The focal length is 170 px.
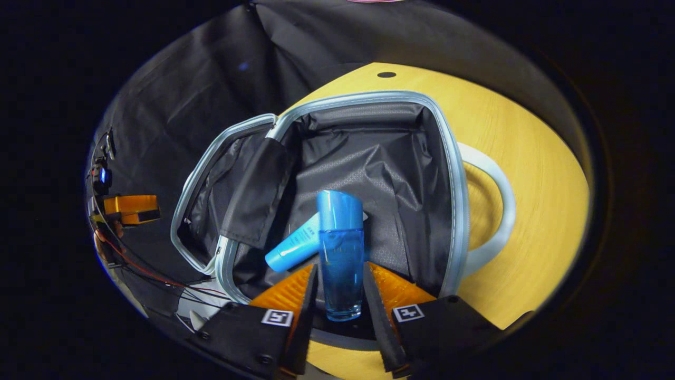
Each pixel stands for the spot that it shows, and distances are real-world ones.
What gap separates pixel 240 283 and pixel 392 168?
0.24 meters

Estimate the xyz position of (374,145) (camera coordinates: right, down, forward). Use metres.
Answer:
(0.050, -0.078, 0.219)

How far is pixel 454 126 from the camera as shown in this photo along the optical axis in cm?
20.7

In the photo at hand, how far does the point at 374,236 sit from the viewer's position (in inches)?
6.79

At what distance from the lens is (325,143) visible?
249 millimetres

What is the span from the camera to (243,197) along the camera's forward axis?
6.31 inches

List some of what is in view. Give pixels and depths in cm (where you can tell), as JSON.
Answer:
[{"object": "suitcase", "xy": [456, 200], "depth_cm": 10.3}, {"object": "white handle", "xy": [509, 211]}, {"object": "yellow table", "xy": [527, 174]}, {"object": "blue tube", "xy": [292, 248], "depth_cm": 15.9}, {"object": "clear blue bottle", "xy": [340, 253]}]

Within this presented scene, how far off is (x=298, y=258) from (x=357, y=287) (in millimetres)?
74

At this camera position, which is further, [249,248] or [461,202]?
[249,248]

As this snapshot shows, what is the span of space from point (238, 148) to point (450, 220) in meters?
0.35

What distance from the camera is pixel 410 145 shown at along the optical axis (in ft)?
0.65

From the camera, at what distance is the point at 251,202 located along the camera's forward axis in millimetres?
166

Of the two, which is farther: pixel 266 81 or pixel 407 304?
pixel 266 81

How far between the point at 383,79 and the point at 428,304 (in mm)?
474

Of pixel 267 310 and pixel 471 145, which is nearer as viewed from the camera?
pixel 267 310

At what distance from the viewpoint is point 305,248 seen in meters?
0.16

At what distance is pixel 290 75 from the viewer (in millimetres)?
564

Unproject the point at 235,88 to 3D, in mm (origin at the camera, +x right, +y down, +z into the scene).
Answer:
(-427, -506, 470)
